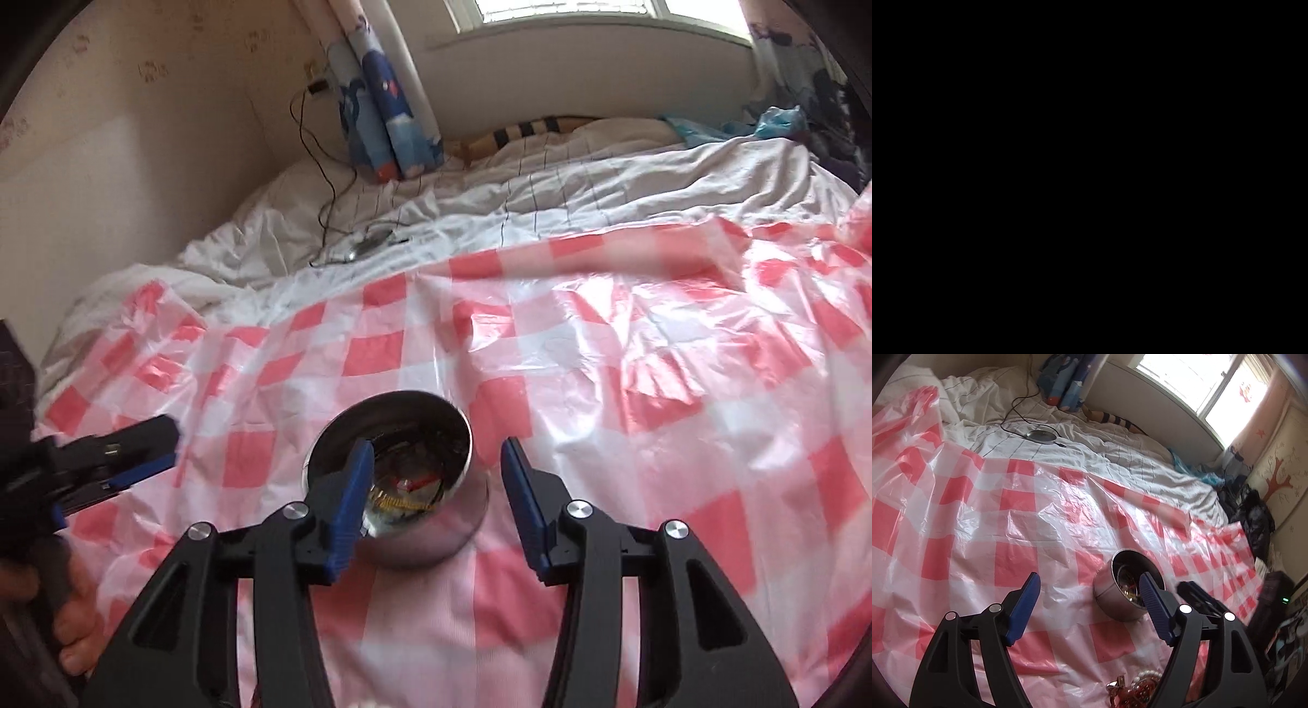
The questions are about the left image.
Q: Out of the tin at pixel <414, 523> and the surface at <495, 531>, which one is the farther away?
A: the surface at <495, 531>
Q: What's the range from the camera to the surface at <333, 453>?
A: 0.20 meters
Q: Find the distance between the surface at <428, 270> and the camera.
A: 0.39 meters
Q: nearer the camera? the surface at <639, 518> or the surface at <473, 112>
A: the surface at <639, 518>
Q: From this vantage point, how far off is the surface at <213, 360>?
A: 0.38 meters
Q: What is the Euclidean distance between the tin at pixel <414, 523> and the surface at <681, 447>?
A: 0.15 meters
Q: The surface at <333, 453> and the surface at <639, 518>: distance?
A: 0.18 meters
